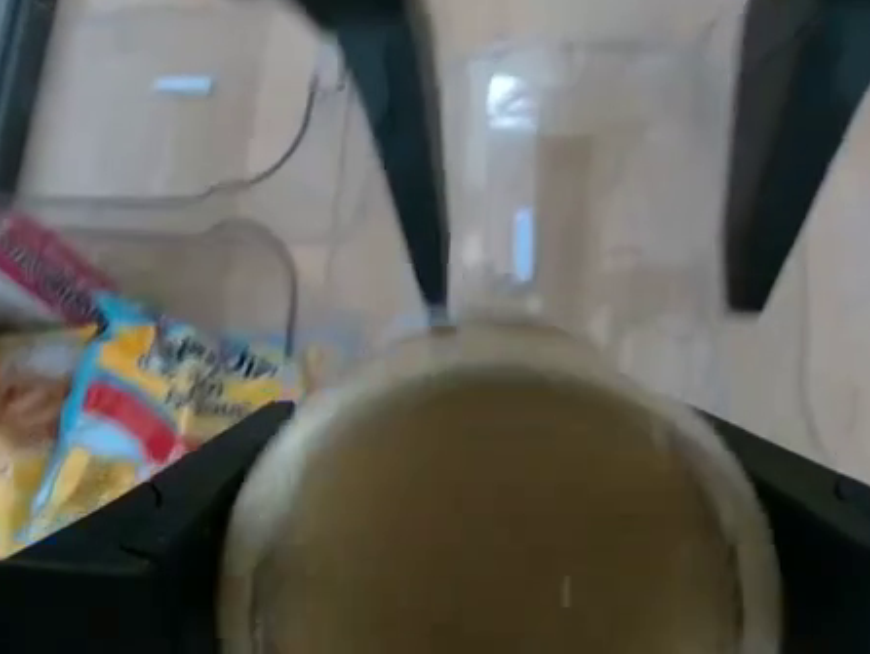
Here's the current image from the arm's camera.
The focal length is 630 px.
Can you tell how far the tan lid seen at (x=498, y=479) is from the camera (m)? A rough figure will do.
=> 0.07 meters
